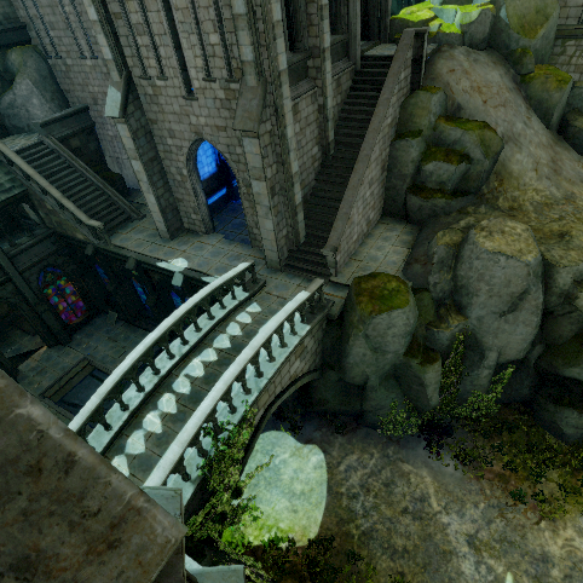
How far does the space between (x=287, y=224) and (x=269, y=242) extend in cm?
106

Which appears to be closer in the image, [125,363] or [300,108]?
[125,363]

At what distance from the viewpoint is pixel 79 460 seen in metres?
2.30

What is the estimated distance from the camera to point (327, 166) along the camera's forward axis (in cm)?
1712

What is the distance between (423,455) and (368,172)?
476 inches

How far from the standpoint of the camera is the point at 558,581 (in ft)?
40.7

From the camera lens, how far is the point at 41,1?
20584 mm

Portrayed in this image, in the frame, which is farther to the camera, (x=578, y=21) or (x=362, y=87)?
(x=578, y=21)

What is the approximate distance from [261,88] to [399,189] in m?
8.31

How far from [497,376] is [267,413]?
9858 millimetres

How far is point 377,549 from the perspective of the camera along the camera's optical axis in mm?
13460

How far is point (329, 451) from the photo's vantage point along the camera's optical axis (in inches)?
656

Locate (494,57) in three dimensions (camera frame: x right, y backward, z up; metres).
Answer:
(9.65, -18.34, 11.12)

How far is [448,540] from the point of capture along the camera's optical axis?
13.6m

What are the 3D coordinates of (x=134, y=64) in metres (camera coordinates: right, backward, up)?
(-6.09, -15.39, 8.83)

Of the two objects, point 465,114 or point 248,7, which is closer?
point 248,7

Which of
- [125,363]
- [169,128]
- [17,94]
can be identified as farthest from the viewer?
[17,94]

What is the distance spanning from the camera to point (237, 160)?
1564 centimetres

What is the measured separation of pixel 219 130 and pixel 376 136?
622cm

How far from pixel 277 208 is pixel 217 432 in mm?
8614

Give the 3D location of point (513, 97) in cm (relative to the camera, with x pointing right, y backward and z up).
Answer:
(1026, -1774, 895)

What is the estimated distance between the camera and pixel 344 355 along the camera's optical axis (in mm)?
14464

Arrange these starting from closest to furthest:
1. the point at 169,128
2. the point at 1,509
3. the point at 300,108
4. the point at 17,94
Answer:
the point at 1,509, the point at 300,108, the point at 169,128, the point at 17,94
